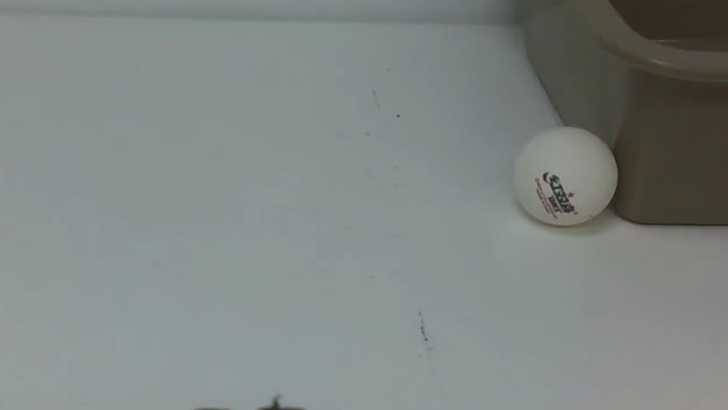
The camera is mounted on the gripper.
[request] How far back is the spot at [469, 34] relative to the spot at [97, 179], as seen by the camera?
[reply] 16.0 cm.
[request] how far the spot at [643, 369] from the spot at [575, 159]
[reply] 9.1 cm.
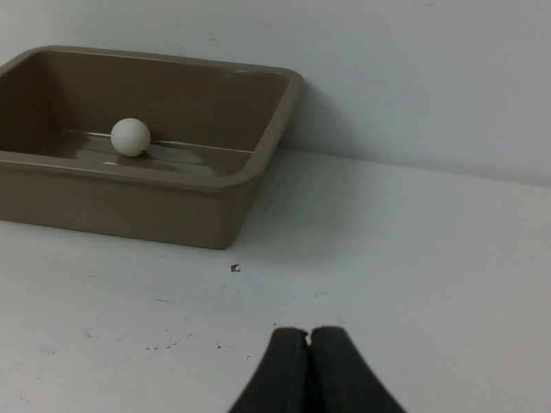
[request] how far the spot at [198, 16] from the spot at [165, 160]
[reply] 15.2 cm.
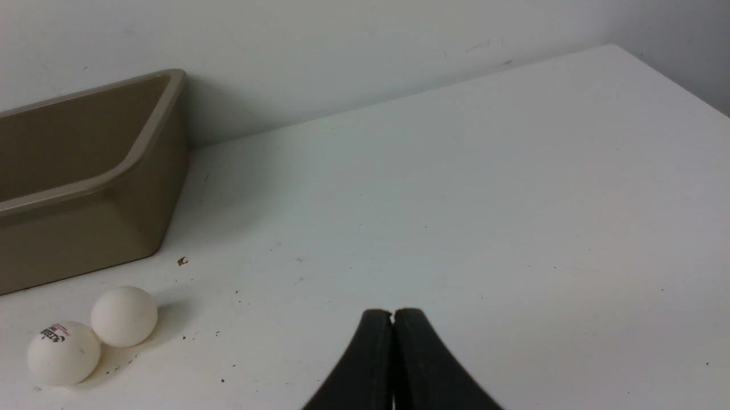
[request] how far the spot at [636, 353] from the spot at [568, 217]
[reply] 11.5 cm.
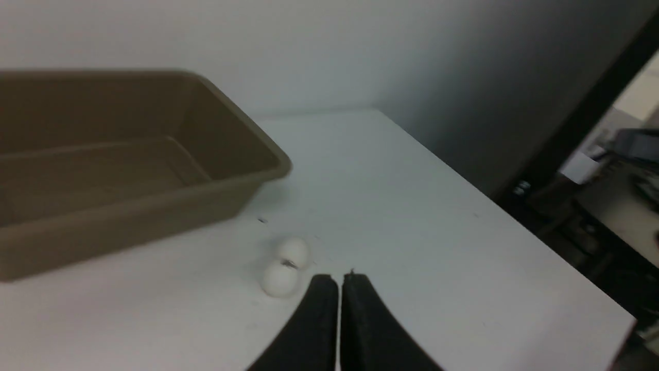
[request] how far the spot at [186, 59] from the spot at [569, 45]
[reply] 110.8 cm.
